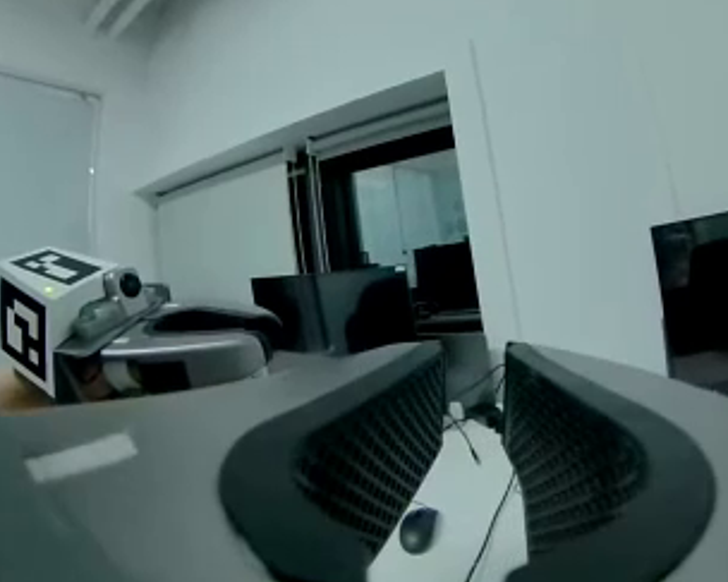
Quick one: the spot at (192,219) or the spot at (403,166), which is farther out from the camera? Answer: My answer is the spot at (192,219).
Quick one: the spot at (338,461) or the spot at (283,226), which is farther out from the camera? Answer: My answer is the spot at (283,226).
Quick one: the spot at (245,396) or the spot at (233,22), which is farther out from the camera? Answer: My answer is the spot at (233,22).
Depth estimate for the spot at (664,10), please. (in metres) Answer: The camera is 0.55 m from the spot at (664,10).
Checking: how far is the spot at (338,461) from the spot at (233,22) (metres)? Answer: I get 2.11 m.
Estimate the real-world distance between the spot at (192,219) and the spot at (245,396). (in metres) Answer: About 2.26 m, straight-line.
